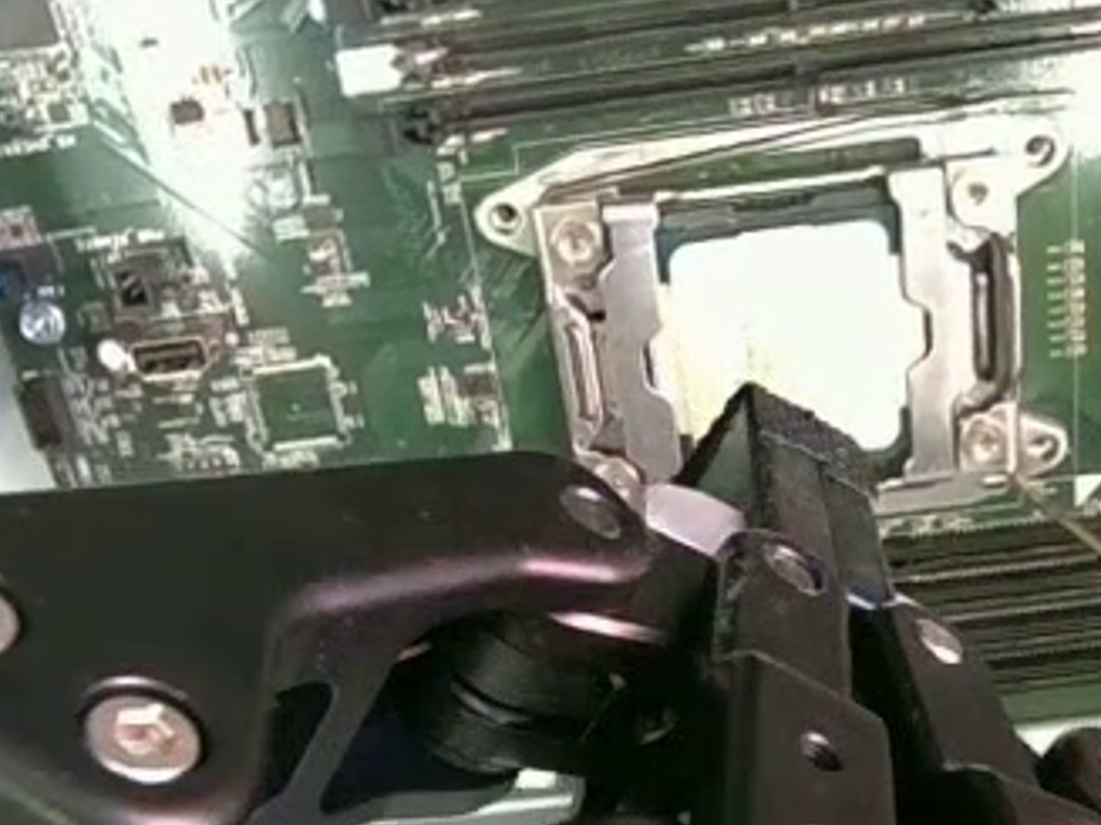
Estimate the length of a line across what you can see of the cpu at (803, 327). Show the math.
Real span ~ 4.8 cm
Endpoints: (660, 317), (925, 337)
Apparent span = sqrt((925 - 660)**2 + (337 - 317)**2) = 266 px
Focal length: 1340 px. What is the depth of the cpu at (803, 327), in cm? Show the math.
Depth = focal length * real span / apparent span = 1340 * 4.8 / 266 = 24.2 cm
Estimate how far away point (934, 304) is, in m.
0.239
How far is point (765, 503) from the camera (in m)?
0.144
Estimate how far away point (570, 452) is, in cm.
25.9
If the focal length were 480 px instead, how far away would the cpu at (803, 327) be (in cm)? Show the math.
Depth = focal length * real span / apparent span = 480 * 4.8 / 266 = 8.7 cm
